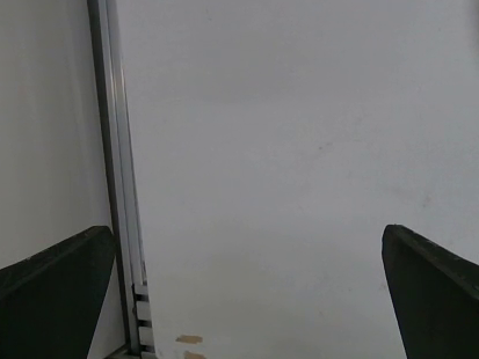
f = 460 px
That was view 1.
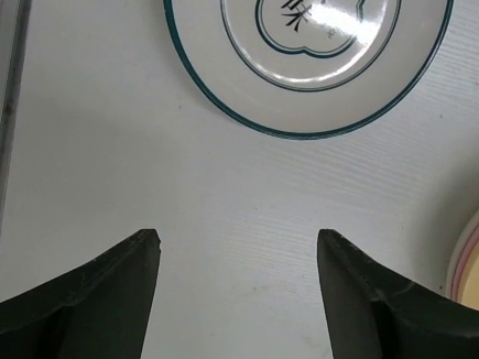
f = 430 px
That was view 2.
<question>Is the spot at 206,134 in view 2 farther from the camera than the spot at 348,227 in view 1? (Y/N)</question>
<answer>N.</answer>
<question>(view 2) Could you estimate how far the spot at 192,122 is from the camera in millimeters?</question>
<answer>304 mm.</answer>
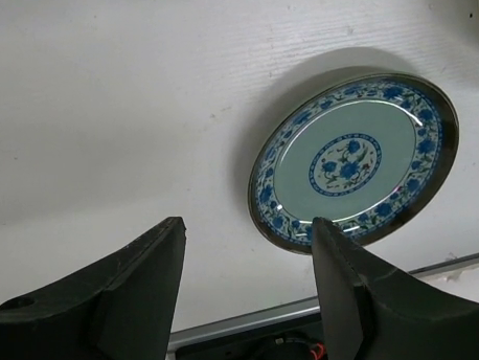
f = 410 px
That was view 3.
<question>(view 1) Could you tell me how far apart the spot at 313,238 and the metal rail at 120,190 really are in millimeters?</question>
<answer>250 mm.</answer>
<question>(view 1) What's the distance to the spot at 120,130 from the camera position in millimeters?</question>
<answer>510 mm.</answer>
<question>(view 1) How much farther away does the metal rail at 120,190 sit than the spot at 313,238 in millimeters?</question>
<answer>140 mm.</answer>
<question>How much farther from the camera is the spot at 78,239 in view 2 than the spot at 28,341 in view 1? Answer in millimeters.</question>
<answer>225 mm.</answer>
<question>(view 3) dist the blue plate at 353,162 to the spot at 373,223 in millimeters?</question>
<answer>65 mm.</answer>
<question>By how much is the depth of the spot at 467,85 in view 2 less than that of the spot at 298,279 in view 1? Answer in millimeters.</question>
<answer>97 mm.</answer>
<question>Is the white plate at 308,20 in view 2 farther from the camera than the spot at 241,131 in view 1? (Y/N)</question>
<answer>N.</answer>
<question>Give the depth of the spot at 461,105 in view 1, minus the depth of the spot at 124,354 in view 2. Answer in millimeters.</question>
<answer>224 mm.</answer>
